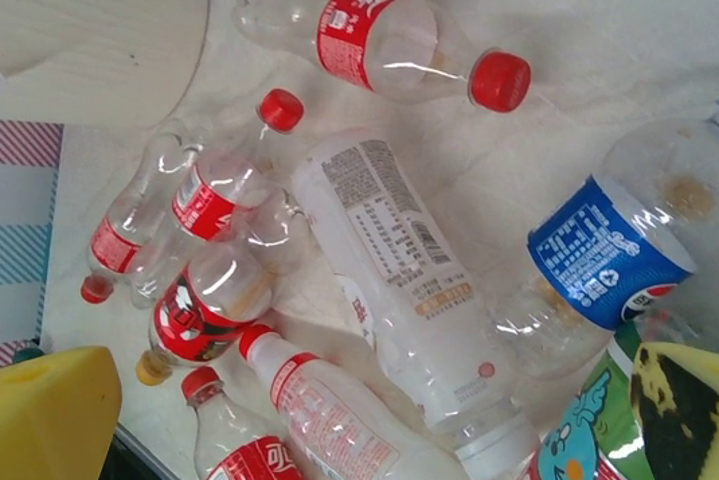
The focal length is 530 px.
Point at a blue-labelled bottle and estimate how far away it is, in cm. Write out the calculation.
Location: (668, 199)
Edge pixels: (604, 160), (692, 274)
Apparent size = √((692 − 604)² + (274 − 160)²) = 144 px
Actual size ≈ 5.7 cm
Distance = focal length × actual size / apparent size = 530 × 5.7 / 144 = 21.0 cm
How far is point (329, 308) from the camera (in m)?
0.387
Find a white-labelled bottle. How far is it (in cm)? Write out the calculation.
Location: (342, 426)
Edge pixels: (315, 463), (372, 396)
Apparent size = √((372 − 315)² + (463 − 396)²) = 88 px
Actual size ≈ 5.0 cm
Distance = focal length × actual size / apparent size = 530 × 5.0 / 88 = 30.1 cm
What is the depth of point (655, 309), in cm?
22.0
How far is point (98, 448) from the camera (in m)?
0.088
